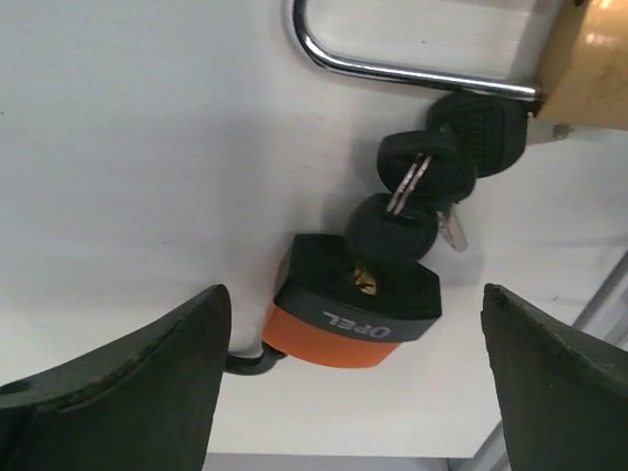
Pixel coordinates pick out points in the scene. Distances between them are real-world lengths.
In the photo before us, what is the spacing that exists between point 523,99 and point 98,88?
95 millimetres

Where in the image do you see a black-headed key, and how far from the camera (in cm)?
[393,235], 11.9 cm

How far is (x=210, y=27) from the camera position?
0.10m

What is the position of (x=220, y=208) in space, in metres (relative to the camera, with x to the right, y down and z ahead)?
(-0.026, -0.007, 0.138)

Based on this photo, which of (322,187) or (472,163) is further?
(322,187)

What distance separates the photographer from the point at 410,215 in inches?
4.54

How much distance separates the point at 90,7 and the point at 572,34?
0.312ft

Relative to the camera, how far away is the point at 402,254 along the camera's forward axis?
0.404ft

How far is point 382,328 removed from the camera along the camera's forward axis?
130 millimetres

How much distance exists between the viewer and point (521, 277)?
151 mm

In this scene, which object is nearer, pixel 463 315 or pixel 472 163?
pixel 472 163

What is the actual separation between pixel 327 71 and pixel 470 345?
0.13 metres

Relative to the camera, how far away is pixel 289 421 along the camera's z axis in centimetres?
24.4

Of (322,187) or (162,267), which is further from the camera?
(162,267)

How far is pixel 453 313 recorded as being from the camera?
16.8 centimetres

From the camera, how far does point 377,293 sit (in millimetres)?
130

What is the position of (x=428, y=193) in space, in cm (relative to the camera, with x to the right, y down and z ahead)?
(2.7, -1.0, 11.1)

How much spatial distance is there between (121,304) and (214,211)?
0.06m
